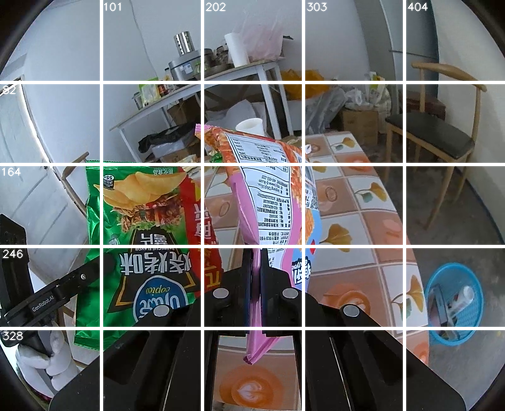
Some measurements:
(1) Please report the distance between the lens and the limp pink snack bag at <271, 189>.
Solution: Close to 0.118 metres.
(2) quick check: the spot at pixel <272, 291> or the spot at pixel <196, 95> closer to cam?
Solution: The spot at pixel <272, 291> is in front.
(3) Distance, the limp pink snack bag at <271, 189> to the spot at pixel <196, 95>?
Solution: Estimated: 2.254 metres.
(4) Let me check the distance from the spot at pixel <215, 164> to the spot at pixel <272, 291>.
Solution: Best guess: 0.434 metres.
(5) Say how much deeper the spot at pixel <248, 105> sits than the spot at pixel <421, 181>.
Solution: 0.502 metres.
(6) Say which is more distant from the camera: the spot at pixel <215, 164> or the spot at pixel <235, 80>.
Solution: The spot at pixel <235, 80>.
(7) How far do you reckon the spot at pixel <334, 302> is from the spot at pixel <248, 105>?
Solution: They're about 1.477 metres apart.
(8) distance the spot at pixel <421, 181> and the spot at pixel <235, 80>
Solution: Close to 1.798 metres.
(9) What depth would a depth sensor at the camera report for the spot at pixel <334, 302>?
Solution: Roughly 0.185 metres.
